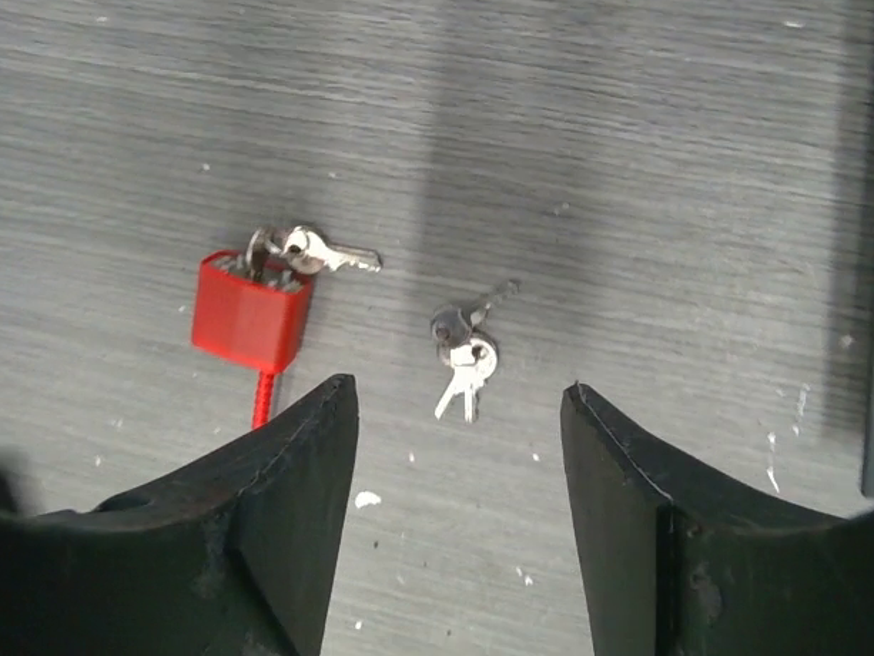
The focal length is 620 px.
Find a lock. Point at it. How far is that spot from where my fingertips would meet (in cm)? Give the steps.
Where the fingertips would meet: at (458, 389), depth ~ 14.9 cm
Lock: at (251, 295), depth ~ 19.3 cm
Ahead = object depth - fingertip depth = 19.3 - 14.9 = 4.4 cm
Right of the fingertips ~ -6.6 cm
Down from the fingertips ~ -2.4 cm
Distance = sqrt(ahead**2 + right**2 + down**2) = sqrt(4.4**2 + (-6.6)**2 + (-2.4)**2) = 8.3 cm
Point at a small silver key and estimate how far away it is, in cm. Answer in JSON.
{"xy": [310, 254], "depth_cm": 20.4}
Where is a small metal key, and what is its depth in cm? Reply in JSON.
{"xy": [474, 360], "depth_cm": 20.5}
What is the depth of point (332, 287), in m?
0.209
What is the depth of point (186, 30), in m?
0.190
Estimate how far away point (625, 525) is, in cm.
8.6
